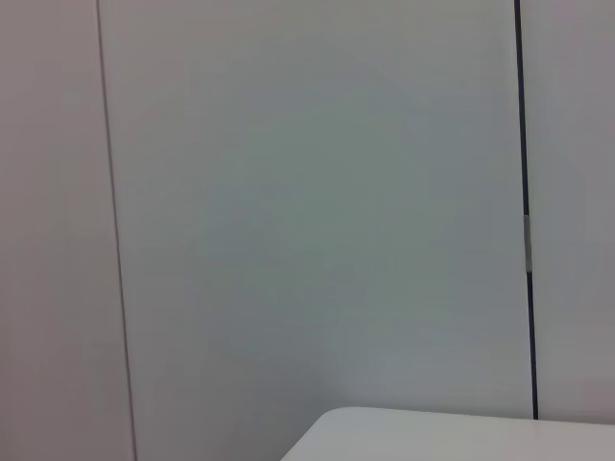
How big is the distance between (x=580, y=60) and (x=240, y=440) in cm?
44.6

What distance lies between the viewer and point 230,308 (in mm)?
565

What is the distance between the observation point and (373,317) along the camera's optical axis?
0.511 m

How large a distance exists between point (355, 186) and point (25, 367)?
1.445ft

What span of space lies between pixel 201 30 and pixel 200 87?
52mm

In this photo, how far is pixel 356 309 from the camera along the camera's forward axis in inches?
20.31

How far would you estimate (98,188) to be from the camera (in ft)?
1.990

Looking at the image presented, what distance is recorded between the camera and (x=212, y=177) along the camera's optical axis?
0.555m

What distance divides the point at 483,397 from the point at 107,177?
414 millimetres

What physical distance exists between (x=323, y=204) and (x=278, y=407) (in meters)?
0.200

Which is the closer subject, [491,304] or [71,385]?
[491,304]

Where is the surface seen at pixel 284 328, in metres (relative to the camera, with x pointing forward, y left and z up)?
(0.544, 0.015, -0.089)

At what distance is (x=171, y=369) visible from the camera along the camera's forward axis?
59.8 centimetres

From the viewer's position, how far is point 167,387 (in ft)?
1.976

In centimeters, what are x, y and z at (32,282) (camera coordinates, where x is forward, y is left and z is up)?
(65.3, 29.7, -5.5)

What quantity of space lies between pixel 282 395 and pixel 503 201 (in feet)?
0.874

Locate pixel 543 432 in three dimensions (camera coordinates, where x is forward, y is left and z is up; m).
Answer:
(0.456, -0.187, -0.154)

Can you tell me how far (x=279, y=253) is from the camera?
0.538m

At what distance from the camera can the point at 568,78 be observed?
0.436 metres
